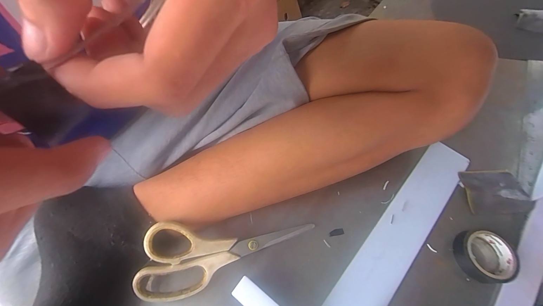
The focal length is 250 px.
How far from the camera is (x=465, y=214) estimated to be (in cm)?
29.8

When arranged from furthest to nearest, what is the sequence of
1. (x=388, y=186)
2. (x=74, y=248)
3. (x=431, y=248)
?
(x=388, y=186) > (x=431, y=248) > (x=74, y=248)

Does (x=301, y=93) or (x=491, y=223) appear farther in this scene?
(x=491, y=223)

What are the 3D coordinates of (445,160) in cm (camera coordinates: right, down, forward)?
(23.0, 1.0, 33.1)

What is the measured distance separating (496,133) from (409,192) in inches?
6.83

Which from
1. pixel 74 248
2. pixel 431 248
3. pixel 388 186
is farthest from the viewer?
pixel 388 186

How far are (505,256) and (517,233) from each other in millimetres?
46

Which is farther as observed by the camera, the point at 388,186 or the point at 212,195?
the point at 388,186

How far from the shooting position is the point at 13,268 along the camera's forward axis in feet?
1.01

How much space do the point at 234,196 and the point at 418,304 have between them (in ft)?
0.72

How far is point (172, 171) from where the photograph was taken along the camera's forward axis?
0.28 m

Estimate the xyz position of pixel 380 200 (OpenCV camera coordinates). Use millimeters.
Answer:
(134, 58, 307)

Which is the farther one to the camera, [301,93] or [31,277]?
[31,277]

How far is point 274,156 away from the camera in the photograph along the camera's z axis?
24.9 cm

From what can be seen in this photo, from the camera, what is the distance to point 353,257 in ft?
0.90

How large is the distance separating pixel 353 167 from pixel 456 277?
161mm

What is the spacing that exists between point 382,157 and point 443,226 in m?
0.12

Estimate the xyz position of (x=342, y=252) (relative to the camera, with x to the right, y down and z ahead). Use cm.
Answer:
(7.9, 11.1, 27.8)

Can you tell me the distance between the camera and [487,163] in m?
0.32

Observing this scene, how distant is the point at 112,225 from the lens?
0.808 ft

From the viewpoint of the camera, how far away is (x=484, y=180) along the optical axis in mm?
310

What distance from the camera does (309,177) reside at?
0.26 m

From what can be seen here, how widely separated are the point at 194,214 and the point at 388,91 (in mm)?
234
